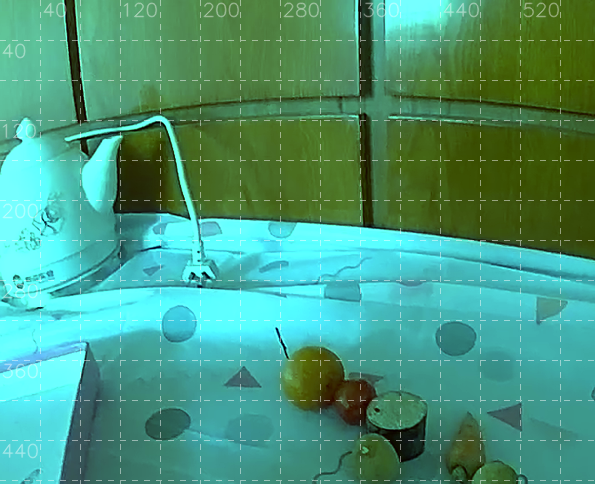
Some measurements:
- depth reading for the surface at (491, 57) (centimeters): 45.7
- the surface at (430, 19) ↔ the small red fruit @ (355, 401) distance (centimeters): 35.2
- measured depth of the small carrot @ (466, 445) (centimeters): 27.9
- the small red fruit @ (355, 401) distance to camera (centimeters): 31.7
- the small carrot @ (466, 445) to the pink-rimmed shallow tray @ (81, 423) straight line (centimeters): 24.2
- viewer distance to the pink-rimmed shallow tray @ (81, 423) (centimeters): 32.2
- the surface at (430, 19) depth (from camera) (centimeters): 46.8
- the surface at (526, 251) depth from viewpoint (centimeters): 48.8
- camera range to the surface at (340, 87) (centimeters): 52.7
